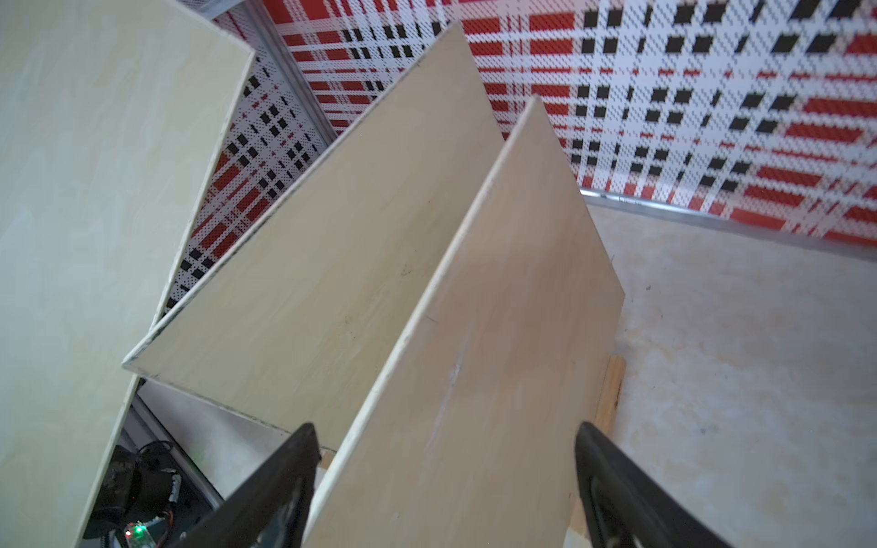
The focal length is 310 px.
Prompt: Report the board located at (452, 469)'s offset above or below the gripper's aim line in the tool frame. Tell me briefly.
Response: 11.8 cm down relative to the gripper axis.

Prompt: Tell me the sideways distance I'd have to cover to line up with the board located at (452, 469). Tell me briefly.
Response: Should be 0.6 cm to the right.

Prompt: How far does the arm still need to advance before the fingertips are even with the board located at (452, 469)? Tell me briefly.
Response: 6.7 cm along the approach axis.

